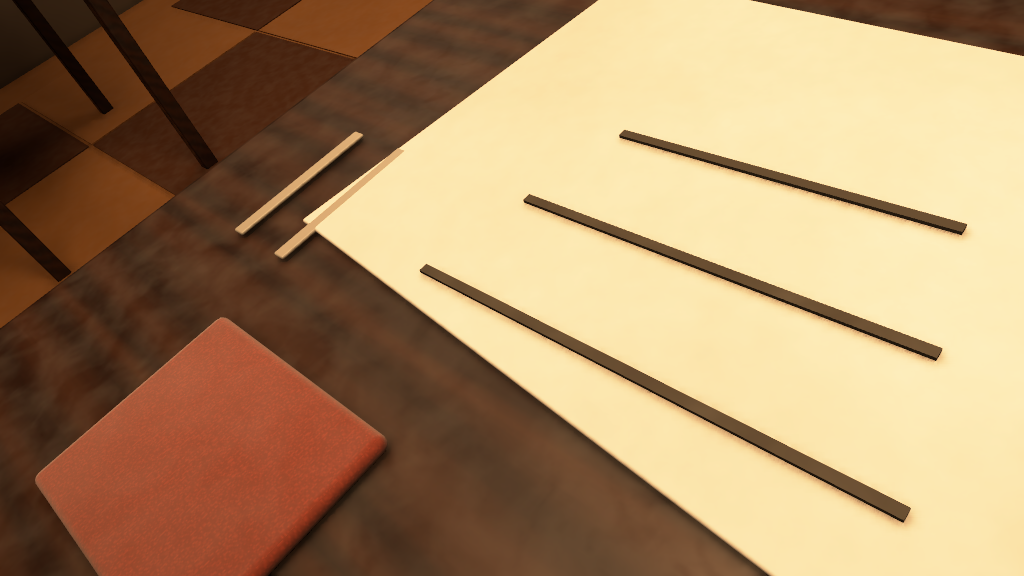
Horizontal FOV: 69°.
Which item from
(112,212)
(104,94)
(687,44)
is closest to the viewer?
(687,44)

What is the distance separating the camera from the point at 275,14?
121.35 inches

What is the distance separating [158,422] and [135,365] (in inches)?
3.84

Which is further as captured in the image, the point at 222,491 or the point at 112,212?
the point at 112,212

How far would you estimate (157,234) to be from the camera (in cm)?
75.3

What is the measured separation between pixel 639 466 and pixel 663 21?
0.497 m

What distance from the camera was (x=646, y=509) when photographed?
42.5cm

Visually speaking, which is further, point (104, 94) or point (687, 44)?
point (104, 94)

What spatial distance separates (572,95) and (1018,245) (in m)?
0.387

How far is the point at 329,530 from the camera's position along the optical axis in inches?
18.53

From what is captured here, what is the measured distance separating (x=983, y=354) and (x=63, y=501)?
601 mm

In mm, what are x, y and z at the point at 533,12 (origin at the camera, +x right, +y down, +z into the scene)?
(25, -315, 857)

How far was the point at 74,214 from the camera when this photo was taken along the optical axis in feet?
7.909

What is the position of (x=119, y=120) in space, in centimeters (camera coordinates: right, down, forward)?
(-146.1, -62.4, 279.6)

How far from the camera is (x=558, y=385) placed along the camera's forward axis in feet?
1.608

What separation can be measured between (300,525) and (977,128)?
21.37 inches

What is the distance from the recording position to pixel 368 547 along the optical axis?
456 millimetres

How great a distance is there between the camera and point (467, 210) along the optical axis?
63.7cm

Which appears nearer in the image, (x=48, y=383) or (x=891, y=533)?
(x=891, y=533)

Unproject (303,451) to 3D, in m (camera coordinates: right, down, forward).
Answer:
(-0.139, 0.109, 0.499)

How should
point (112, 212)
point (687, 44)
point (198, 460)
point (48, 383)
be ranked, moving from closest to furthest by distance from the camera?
point (198, 460)
point (48, 383)
point (687, 44)
point (112, 212)

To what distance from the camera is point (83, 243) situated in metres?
2.277

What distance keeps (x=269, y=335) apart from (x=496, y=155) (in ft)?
0.825
